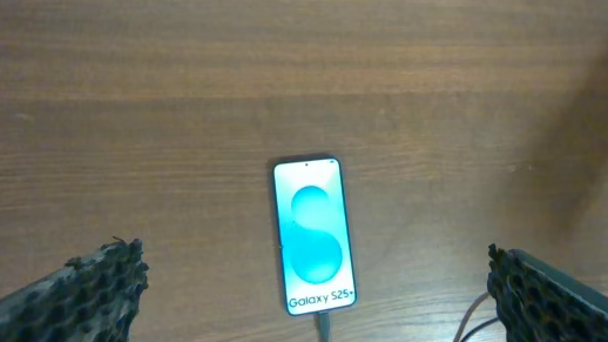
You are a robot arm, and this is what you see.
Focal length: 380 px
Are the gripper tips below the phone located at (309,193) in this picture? Yes.
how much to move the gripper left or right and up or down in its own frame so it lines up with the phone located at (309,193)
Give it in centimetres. To center the phone located at (309,193) on the tool axis, the gripper moves 1.7 centimetres left and 17.0 centimetres down.
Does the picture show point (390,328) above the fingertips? No.
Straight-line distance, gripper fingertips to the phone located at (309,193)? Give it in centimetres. The distance separating the phone located at (309,193) from the fingertips is 32.0 centimetres.
